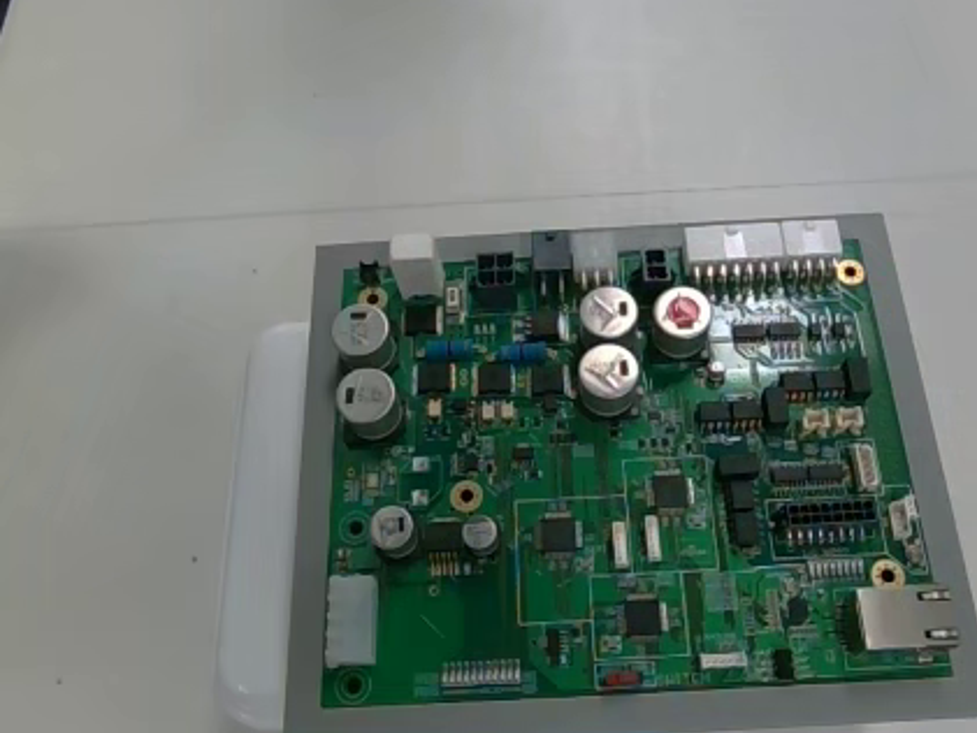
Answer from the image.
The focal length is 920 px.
Planning a pinch grasp on the board: how wide is it? Measure in centimetres. Return JSON.
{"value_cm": 16.9}
